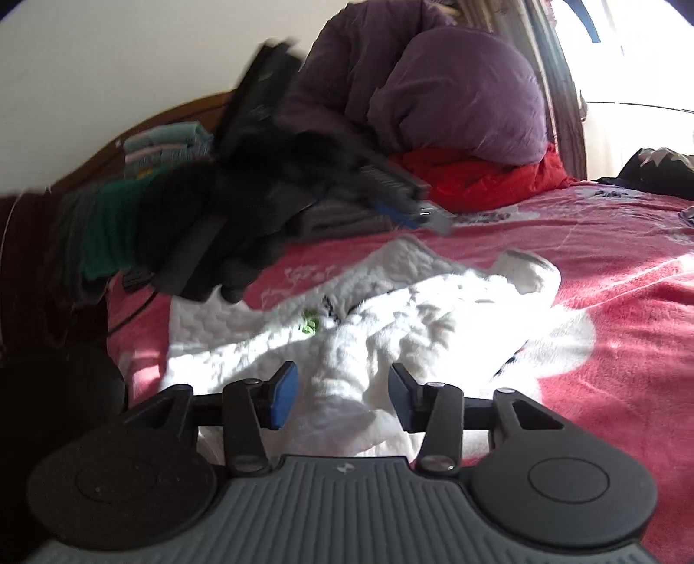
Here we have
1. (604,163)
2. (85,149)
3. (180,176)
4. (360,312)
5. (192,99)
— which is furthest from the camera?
(604,163)

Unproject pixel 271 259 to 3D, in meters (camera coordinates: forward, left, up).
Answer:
(0.204, 0.045, 0.021)

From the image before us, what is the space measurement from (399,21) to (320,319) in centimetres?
79.6

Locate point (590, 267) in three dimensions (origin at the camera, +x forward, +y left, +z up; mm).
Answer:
(284, -279, 28)

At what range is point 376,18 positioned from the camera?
61.3 cm

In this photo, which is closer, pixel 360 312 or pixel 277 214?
pixel 277 214

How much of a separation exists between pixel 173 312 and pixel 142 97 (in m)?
1.243

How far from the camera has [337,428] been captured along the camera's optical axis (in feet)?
0.521

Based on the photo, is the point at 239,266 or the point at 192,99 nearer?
the point at 239,266

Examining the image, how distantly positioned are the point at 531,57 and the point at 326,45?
1569 mm

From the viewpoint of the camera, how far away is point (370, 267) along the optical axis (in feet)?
1.262

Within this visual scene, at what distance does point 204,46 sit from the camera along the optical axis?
43.26 inches

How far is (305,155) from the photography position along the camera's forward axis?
0.174m

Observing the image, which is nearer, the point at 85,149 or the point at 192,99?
the point at 85,149

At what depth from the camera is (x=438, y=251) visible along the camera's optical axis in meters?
0.436

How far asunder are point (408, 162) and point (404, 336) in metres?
0.613

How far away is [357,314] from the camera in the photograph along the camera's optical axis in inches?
9.37

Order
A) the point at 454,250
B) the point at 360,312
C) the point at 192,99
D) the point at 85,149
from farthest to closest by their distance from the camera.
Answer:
1. the point at 192,99
2. the point at 85,149
3. the point at 454,250
4. the point at 360,312

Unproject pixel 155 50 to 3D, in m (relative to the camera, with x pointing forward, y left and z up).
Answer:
(0.964, 0.847, 1.097)

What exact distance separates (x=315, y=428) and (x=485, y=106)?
2.208 ft

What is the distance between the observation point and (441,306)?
219mm

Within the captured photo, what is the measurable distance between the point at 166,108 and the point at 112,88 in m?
0.291

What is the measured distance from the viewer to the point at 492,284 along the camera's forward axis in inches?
9.72
